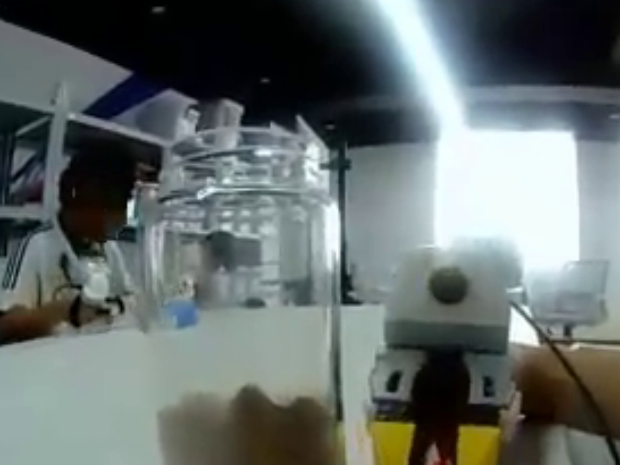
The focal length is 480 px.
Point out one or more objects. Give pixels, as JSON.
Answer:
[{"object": "person", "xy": [57, 250]}, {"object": "glass jar", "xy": [248, 368]}]

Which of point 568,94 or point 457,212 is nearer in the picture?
point 568,94

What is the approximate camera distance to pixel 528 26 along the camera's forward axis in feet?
9.846

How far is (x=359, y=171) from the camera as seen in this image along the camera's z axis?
221.26 inches

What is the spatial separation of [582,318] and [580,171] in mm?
1868

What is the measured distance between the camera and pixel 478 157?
499.2cm

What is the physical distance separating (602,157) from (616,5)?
2.451m

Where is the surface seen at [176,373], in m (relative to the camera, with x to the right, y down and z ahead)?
(-0.047, 0.044, 0.152)

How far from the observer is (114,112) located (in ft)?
11.109

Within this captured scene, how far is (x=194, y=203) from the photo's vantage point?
0.158 metres

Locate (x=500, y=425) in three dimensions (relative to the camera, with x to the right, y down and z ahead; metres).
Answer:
(0.092, 0.095, 0.208)

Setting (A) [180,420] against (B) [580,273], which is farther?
(B) [580,273]

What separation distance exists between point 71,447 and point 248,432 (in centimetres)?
28.8

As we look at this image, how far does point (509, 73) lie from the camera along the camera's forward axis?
12.552 feet

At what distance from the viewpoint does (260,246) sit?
15.6cm

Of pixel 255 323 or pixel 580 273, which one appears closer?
pixel 255 323

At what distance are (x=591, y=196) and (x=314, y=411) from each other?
5207 mm

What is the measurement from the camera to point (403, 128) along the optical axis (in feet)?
17.159
